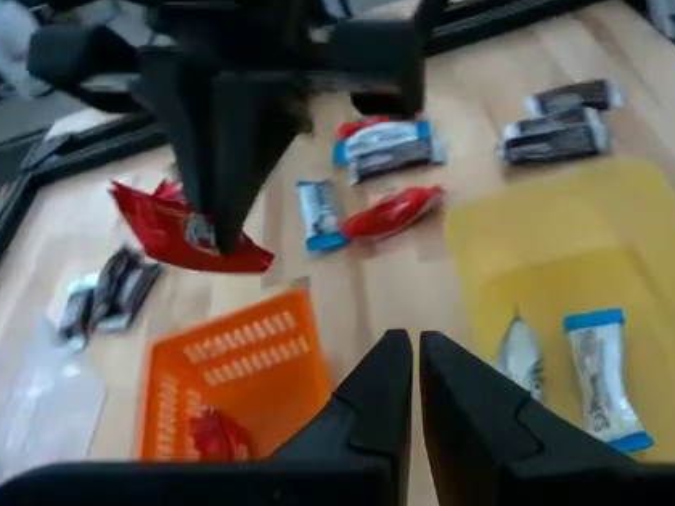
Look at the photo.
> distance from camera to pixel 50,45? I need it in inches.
9.8in
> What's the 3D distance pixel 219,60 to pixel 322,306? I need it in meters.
0.202m
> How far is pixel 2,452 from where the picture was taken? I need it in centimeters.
40.0cm
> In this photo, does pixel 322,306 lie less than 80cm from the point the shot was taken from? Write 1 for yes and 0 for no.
1
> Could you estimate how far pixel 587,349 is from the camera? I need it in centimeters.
28.4cm
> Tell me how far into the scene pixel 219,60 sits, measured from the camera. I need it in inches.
9.6in
